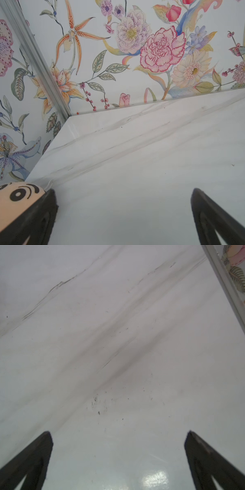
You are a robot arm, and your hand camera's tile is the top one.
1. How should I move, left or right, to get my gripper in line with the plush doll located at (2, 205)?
left
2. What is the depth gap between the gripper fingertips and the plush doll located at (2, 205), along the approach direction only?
3.0 inches
